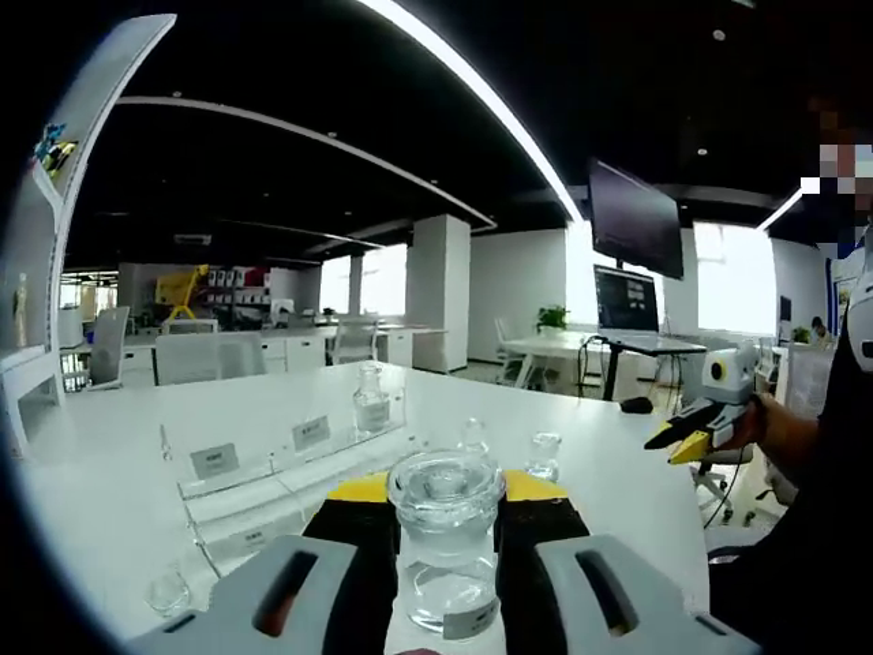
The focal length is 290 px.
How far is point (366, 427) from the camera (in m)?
0.359
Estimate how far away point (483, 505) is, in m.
0.078
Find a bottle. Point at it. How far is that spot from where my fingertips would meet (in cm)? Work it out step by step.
Where the fingertips would meet: at (439, 442), depth: about 12.4 cm
Bottle: at (371, 401), depth: about 37.4 cm
Forward = object depth - fingertip depth = 37.4 - 12.4 = 25.0 cm
Right of the fingertips: about -9.7 cm
Down from the fingertips: about 4.5 cm
Straight-line distance = sqrt(forward^2 + right^2 + down^2) = sqrt(25.0^2 + (-9.7)^2 + 4.5^2) = 27.2 cm
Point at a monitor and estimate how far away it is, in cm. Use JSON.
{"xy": [634, 219], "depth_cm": 77.2}
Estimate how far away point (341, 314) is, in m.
5.312
